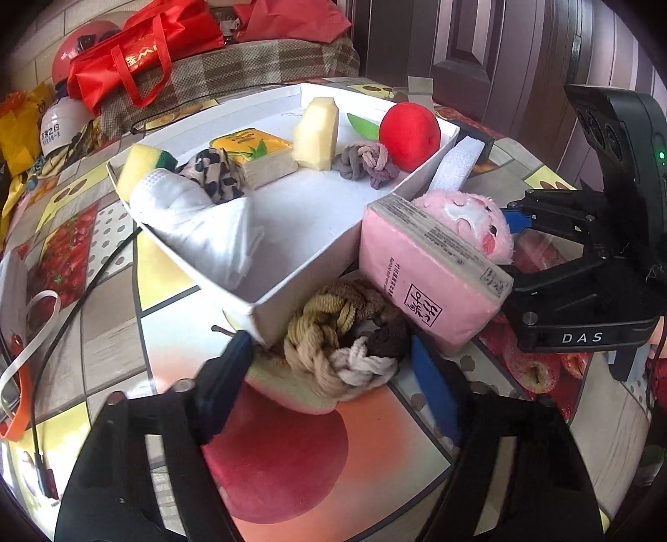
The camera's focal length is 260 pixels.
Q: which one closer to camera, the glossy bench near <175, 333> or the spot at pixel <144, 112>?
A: the glossy bench near <175, 333>
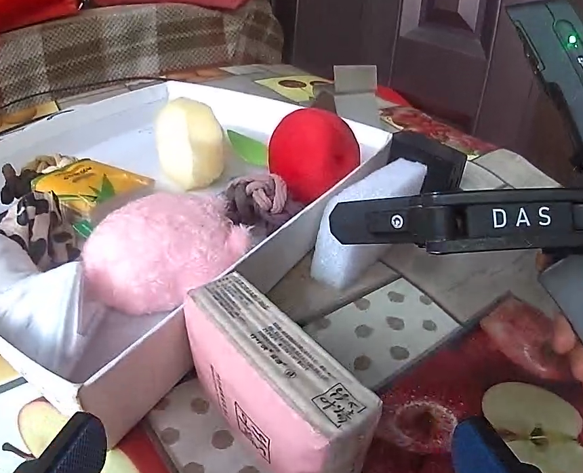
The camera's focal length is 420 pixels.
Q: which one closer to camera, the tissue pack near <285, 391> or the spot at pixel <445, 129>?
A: the tissue pack near <285, 391>
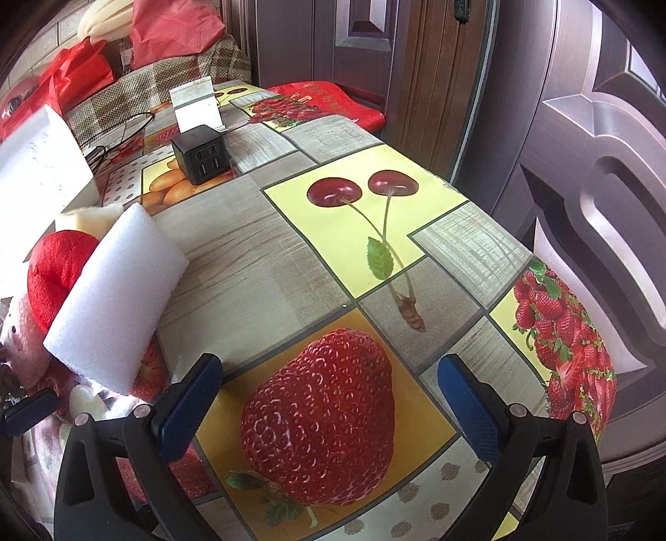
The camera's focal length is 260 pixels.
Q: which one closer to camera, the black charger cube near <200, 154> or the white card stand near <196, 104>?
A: the black charger cube
